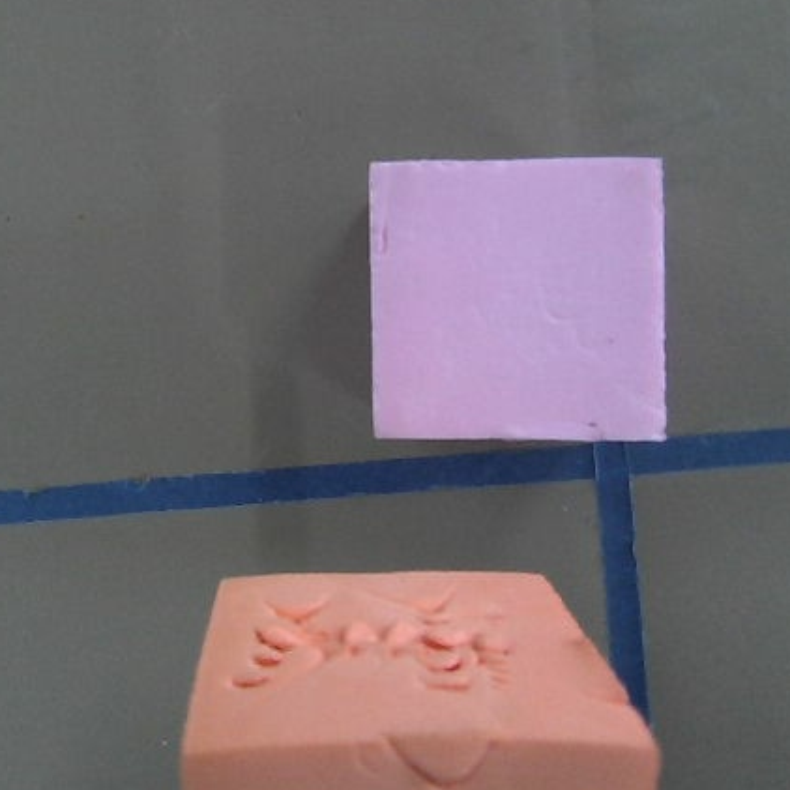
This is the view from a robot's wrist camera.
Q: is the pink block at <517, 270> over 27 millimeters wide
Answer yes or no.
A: yes
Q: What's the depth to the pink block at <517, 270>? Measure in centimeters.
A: Maybe 18.3 centimeters.
